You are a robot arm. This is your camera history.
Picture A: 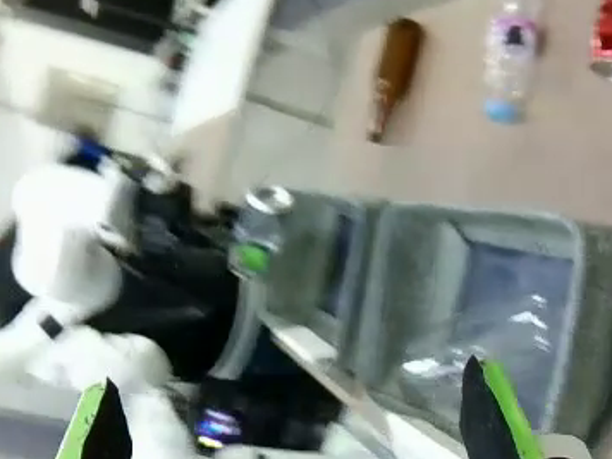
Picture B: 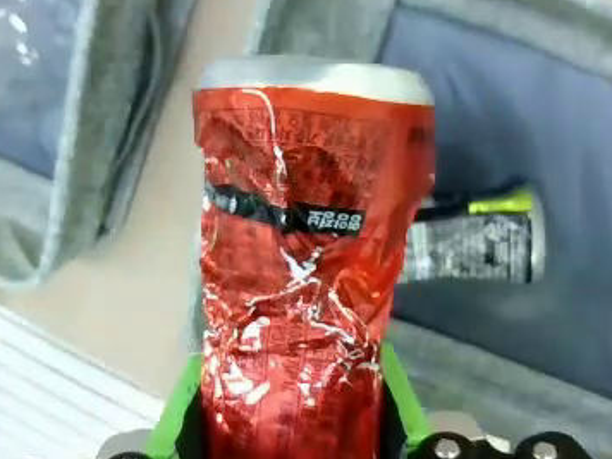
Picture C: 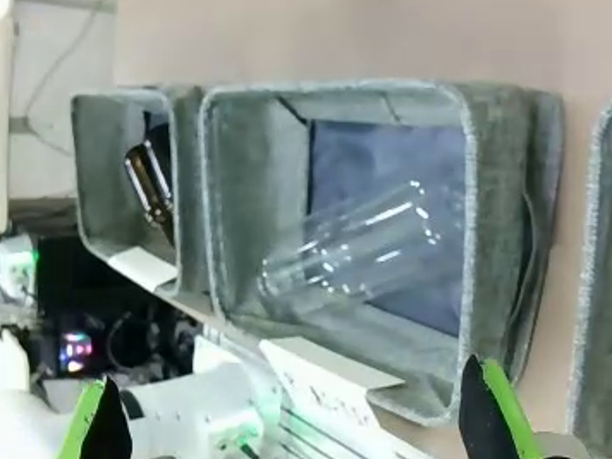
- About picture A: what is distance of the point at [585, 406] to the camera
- Roughly 44.3 cm from the viewpoint.
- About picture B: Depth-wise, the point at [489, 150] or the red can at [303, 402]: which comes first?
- The red can at [303, 402] sits closer.
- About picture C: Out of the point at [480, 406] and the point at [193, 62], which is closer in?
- The point at [480, 406], it seems.
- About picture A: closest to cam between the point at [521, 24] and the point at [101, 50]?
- It's the point at [521, 24].
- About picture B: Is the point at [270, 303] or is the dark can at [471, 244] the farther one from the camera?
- The dark can at [471, 244] sits farther back.
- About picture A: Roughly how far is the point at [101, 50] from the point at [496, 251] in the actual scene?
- It comes to 566.2 cm.
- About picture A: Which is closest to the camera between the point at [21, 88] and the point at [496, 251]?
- The point at [496, 251] is closer.
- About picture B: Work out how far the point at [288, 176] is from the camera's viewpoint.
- That's 11.9 cm.
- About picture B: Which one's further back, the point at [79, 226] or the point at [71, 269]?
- The point at [71, 269], I'd say.
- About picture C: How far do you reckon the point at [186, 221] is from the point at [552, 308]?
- Straight line: 37.0 cm.
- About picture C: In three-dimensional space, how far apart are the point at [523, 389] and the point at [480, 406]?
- They're about 34.1 cm apart.
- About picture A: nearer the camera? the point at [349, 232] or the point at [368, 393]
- the point at [368, 393]
